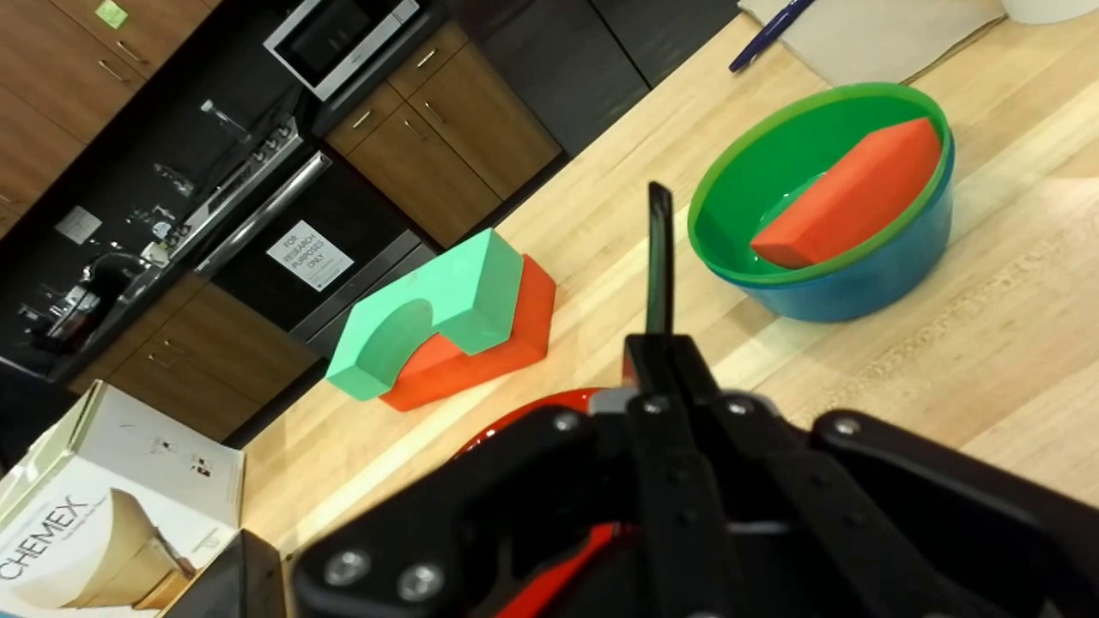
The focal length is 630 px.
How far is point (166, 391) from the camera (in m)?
3.047
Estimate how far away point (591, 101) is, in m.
2.437
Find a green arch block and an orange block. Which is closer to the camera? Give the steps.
Green arch block: pixel (468, 287), depth ≈ 40.3 cm
Orange block: pixel (855, 197), depth ≈ 26.6 cm
Depths: 26.6 < 40.3
Closer to the camera: orange block
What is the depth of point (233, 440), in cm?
337.5
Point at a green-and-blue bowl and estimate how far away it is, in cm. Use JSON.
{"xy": [867, 281], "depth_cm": 26.9}
